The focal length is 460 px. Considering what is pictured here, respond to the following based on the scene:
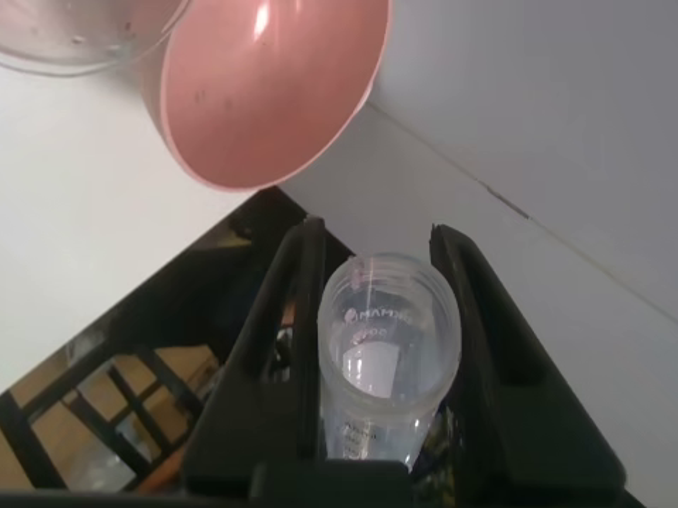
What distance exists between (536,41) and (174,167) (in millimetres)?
252

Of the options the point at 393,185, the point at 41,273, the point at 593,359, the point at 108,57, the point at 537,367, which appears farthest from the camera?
the point at 393,185

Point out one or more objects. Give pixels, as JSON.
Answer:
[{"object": "tube", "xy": [384, 353]}]

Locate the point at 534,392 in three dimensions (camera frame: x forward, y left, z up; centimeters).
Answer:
(7.5, -3.2, -2.3)

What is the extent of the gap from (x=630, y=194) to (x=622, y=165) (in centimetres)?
2.3

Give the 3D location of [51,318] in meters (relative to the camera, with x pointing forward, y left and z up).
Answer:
(0.332, 0.210, -0.047)

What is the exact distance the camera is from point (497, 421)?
0.233ft

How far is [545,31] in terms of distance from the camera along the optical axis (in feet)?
0.906

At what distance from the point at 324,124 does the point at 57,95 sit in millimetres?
153

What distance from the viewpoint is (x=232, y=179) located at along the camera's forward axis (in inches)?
10.65

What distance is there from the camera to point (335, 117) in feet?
1.005

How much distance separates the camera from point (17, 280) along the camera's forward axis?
0.289 meters

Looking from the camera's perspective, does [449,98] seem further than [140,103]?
Yes

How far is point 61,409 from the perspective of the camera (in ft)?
2.507

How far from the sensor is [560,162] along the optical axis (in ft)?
1.108

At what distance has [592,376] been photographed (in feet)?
1.458

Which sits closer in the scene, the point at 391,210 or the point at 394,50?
the point at 394,50
